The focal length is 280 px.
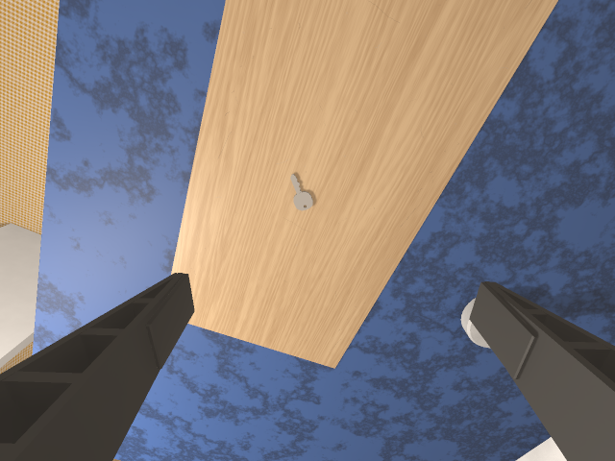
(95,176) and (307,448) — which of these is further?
(307,448)

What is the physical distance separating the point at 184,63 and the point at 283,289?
0.298 meters

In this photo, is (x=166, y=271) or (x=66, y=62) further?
(x=166, y=271)

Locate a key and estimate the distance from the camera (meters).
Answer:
(301, 196), 0.344 meters

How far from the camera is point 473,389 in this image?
47.9 cm

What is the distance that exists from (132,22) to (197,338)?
0.421 m

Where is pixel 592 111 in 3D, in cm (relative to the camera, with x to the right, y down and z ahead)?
(29.9, -12.4, 29.6)

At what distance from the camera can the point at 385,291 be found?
0.403 meters

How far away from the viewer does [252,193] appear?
349mm

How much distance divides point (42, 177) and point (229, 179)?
143.0 centimetres

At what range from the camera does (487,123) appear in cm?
30.6

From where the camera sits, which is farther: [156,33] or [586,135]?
[586,135]

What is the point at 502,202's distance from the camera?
0.341 m

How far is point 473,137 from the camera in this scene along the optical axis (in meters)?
0.311

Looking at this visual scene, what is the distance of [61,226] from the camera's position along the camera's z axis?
0.382m

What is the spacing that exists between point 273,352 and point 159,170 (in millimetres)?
324

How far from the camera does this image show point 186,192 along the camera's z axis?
0.354 m

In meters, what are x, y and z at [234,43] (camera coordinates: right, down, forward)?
(-0.073, -0.188, 0.284)
